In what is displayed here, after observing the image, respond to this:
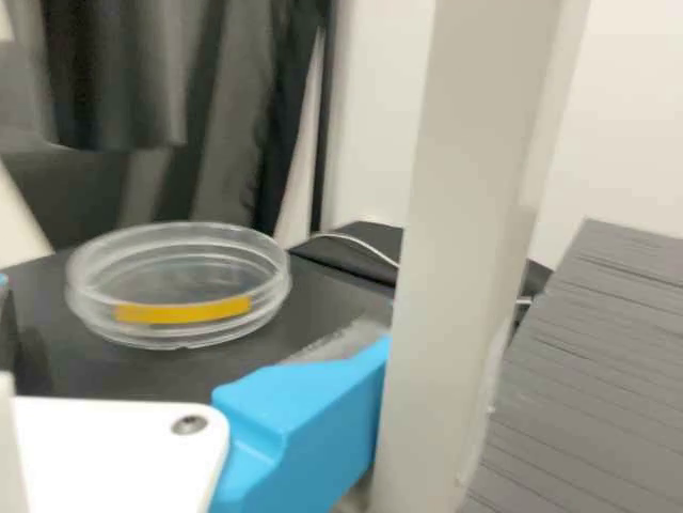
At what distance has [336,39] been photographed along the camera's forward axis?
3.308 feet

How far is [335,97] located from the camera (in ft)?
3.430
